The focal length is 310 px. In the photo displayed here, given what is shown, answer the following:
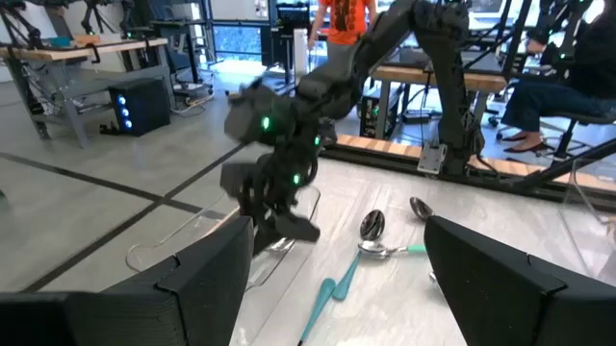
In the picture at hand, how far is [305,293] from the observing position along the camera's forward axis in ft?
1.50

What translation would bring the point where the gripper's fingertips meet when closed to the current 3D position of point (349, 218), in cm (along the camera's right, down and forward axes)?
(6.6, 6.5, 50.6)

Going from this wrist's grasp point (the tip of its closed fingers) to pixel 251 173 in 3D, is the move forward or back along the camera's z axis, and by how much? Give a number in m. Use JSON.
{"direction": "forward", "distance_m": 0.275}

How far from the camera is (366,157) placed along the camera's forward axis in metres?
0.83

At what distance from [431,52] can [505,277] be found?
1.823 ft

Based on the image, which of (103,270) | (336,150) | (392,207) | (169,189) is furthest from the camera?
(169,189)

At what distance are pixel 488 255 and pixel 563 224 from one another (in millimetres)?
692

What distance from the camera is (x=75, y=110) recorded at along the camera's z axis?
2844 millimetres

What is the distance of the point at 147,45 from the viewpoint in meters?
3.19

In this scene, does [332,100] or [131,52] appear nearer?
[332,100]

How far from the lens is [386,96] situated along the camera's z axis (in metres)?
2.02

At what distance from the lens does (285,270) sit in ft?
1.63

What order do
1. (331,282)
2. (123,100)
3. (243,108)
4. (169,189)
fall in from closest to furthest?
(243,108) < (331,282) < (169,189) < (123,100)

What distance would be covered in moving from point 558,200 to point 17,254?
2.44 meters

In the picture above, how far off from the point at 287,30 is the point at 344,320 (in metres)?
3.94

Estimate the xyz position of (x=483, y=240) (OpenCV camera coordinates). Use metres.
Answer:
(0.047, 0.018, 0.084)

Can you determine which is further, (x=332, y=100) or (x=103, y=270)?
(x=103, y=270)

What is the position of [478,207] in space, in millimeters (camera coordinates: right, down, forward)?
(350, 65, 648)

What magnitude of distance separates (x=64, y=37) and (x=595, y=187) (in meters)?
3.75

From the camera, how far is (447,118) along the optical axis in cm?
65.8

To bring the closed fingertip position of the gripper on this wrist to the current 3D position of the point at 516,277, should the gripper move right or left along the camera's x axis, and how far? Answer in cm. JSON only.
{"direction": "right", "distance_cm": 3.3}

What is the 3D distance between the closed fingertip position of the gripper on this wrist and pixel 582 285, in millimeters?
65

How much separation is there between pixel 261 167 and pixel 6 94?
5.78 m

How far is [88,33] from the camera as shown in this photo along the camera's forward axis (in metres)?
3.13

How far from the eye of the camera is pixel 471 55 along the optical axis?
207.1 centimetres

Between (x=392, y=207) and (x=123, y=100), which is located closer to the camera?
(x=392, y=207)

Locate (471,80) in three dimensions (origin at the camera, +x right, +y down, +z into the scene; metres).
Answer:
(0.881, -0.528, 1.707)
